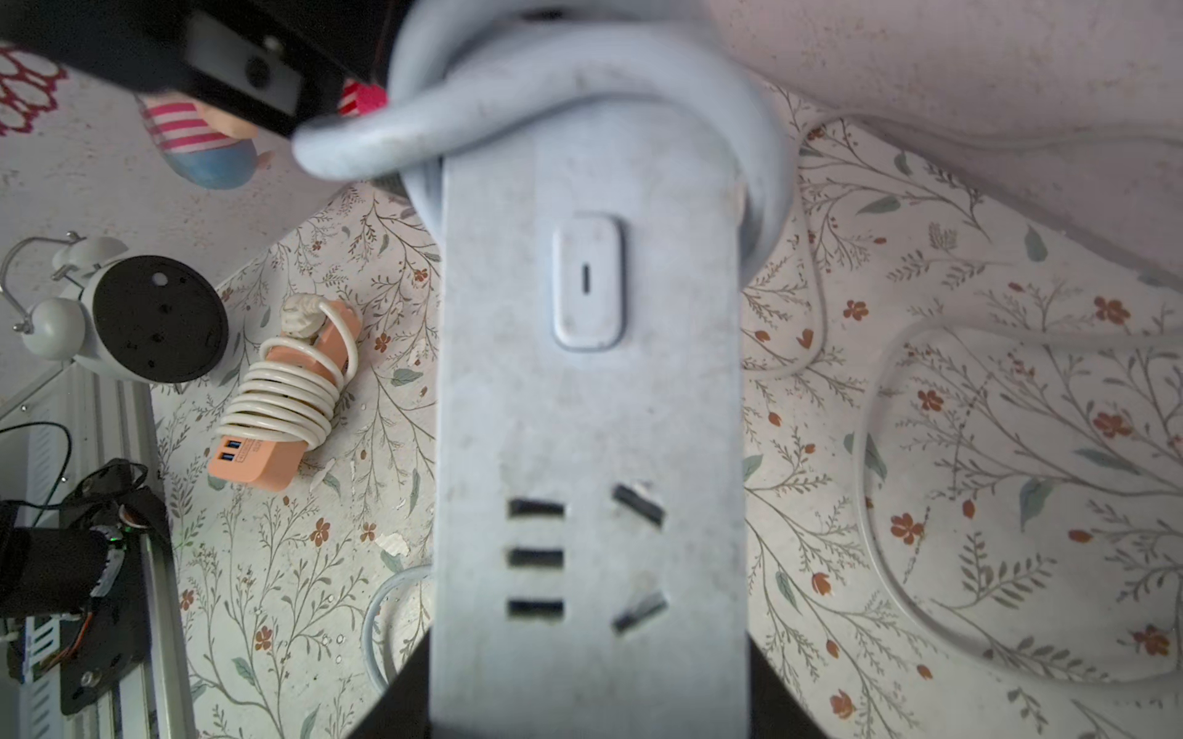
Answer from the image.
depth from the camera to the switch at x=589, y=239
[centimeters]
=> I'd estimate 6.1 cm.
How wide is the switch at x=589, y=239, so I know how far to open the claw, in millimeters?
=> Roughly 10 mm.
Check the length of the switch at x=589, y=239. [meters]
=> Around 0.019 m long.
